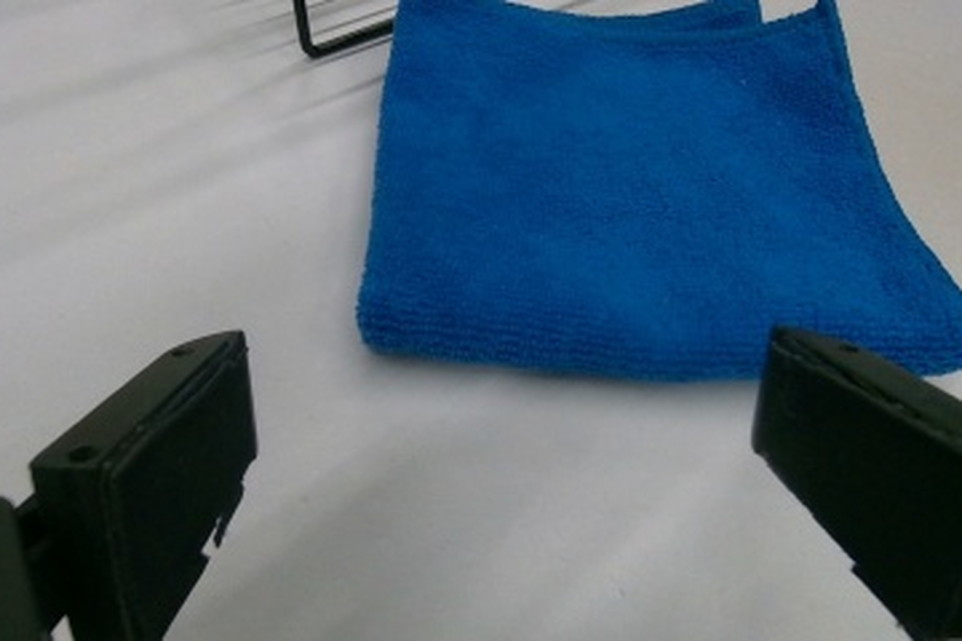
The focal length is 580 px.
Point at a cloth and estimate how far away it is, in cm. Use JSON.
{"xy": [653, 188], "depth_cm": 17.6}
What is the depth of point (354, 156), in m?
0.195
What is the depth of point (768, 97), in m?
0.198
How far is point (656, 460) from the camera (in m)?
0.142
